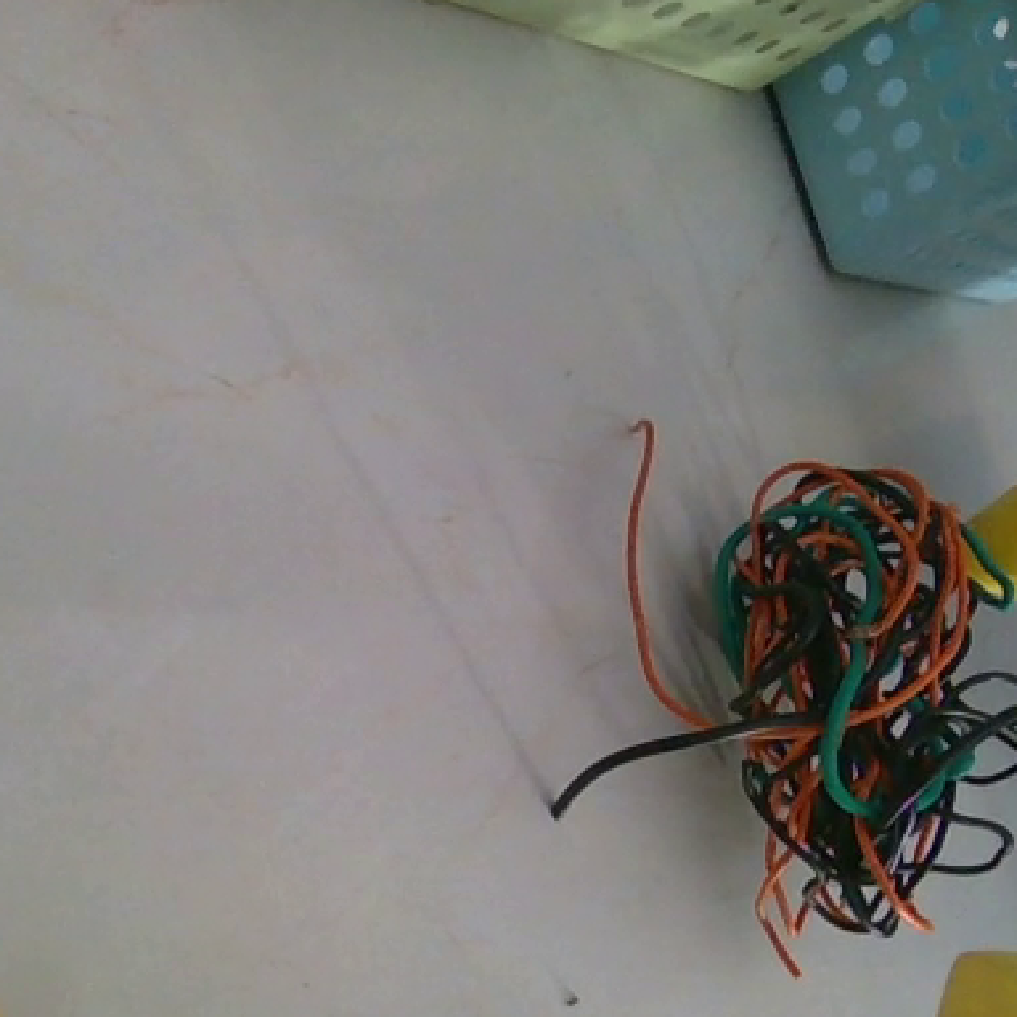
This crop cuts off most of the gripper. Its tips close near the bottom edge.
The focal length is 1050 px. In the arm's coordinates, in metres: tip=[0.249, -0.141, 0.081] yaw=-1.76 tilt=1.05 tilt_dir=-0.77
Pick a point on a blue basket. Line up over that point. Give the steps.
Blue basket: at (957, 133)
Spot straight below the gripper: (124, 1013)
Offset right in the image ~ 0.216 m
Offset up in the image ~ 0.254 m
Image right, in the arm's axes = (cos(yaw), sin(yaw)) = (cos(-1.76), sin(-1.76)) = (-0.188, -0.982)
Image up, in the arm's axes = (-sin(yaw), cos(yaw)) = (0.982, -0.188)
Move = offset right * image right + offset up * image up = 0.216 * (-0.188, -0.982) + 0.254 * (0.982, -0.188) = (0.209, -0.260) m
Goal = tip + move = (0.249, -0.141) + (0.209, -0.260) = (0.458, -0.401) m
Distance to move = sqrt(0.209**2 + (-0.260)**2) = 0.334 m
Lined up to begin with (within 0.02 m)? 0.334 >= 0.02, so no
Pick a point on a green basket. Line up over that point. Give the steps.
Green basket: at (740, 38)
Spot straight below the gripper: (124, 1013)
Offset right in the image ~ 0.147 m
Offset up in the image ~ 0.267 m
Image right, in the arm's axes = (cos(yaw), sin(yaw)) = (cos(-1.76), sin(-1.76)) = (-0.188, -0.982)
Image up, in the arm's axes = (-sin(yaw), cos(yaw)) = (0.982, -0.188)
Move = offset right * image right + offset up * image up = 0.147 * (-0.188, -0.982) + 0.267 * (0.982, -0.188) = (0.235, -0.195) m
Goal = tip + move = (0.249, -0.141) + (0.235, -0.195) = (0.484, -0.336) m
Distance to move = sqrt(0.235**2 + (-0.195)**2) = 0.305 m
Lined up to begin with (within 0.02 m)? 0.305 >= 0.02, so no
